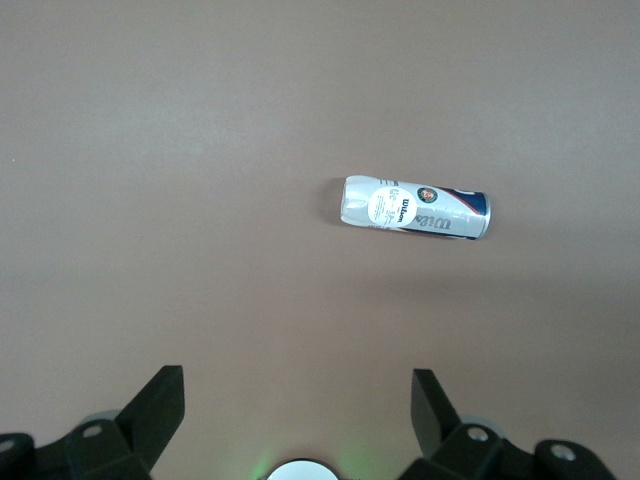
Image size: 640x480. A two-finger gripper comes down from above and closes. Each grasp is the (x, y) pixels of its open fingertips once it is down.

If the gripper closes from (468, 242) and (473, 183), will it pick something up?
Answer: No

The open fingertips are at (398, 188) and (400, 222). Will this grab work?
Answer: No

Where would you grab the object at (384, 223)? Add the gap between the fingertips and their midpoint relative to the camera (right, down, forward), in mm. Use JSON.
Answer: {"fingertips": [[407, 236], [417, 177]], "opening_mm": 90, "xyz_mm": [135, -55, 586]}

